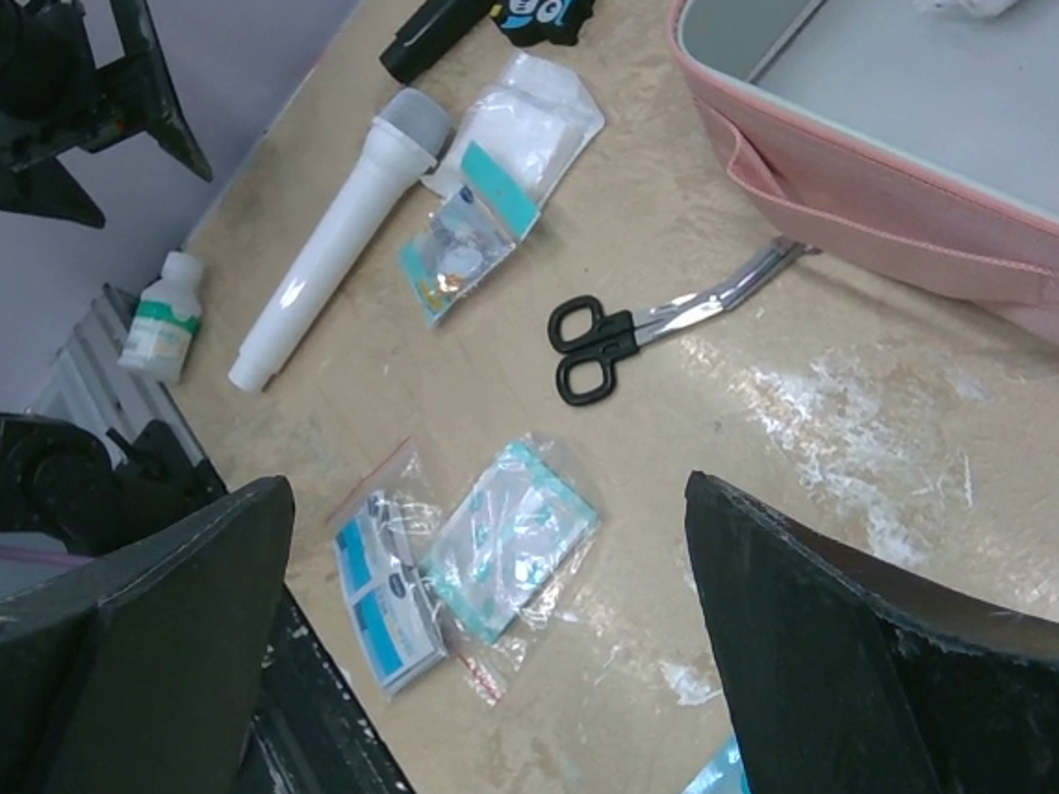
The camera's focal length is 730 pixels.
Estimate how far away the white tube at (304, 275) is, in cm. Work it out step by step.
Physical span ≈ 20.0 cm
Edges: (230, 376), (407, 137)
Span in the image = √((407 − 230)² + (376 − 137)²) = 297 px
Depth = focal length × physical span / span in the image = 730 × 20.0 / 297 = 49.2 cm
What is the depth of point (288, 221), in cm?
57.1
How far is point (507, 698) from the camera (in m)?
0.355
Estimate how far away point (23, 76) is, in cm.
40.0
